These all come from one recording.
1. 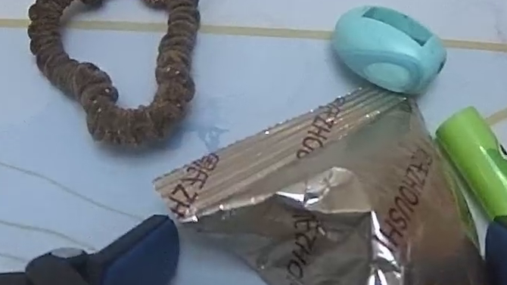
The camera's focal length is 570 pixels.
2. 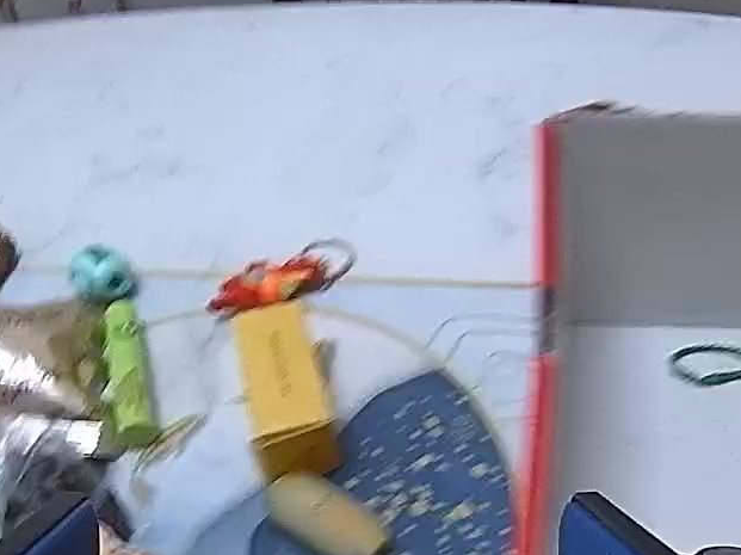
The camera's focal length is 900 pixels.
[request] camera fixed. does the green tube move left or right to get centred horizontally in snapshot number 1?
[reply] left
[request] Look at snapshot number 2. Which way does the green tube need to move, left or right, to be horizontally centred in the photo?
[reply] right
